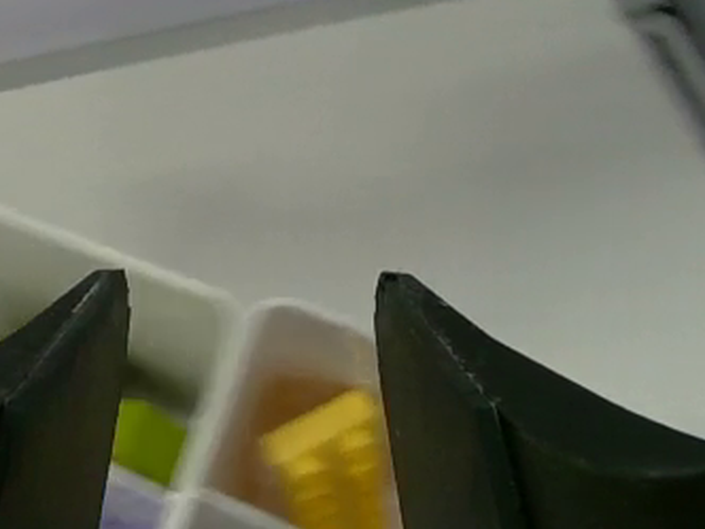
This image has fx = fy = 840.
**Does this frame include the tray? Answer yes or no.**
Yes

**Locate a yellow brick with one point. If it isn't there, say "not visible".**
(330, 464)

**the lime green brick further than 8 inches from cam
Answer yes or no. If it isn't there, say "not visible".**
Yes

